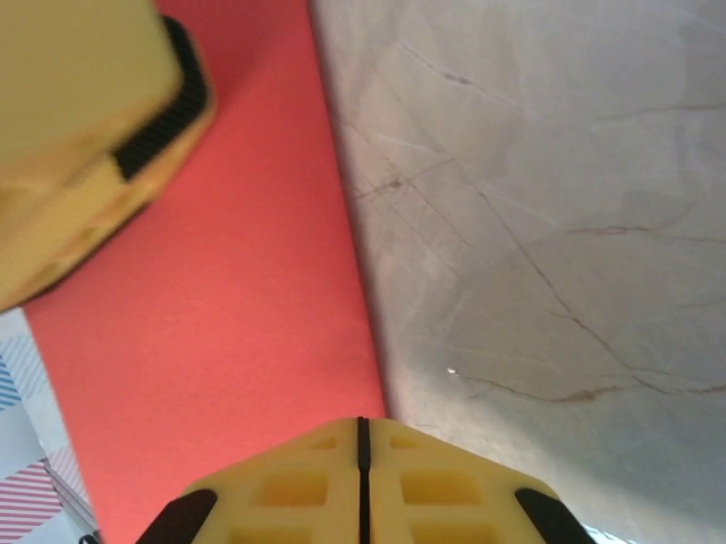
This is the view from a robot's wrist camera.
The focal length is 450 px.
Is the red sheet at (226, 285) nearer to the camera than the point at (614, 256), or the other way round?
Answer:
The point at (614, 256) sits closer.
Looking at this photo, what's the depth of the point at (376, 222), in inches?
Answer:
Roughly 3.9 inches from the viewpoint.
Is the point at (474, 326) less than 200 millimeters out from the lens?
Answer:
yes
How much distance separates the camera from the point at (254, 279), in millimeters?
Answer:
The point at (254, 279) sits about 102 millimeters away.
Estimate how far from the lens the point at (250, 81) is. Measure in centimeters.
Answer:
Approximately 9.0 centimeters.
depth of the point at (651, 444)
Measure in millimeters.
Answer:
Somewhere near 76 millimeters.
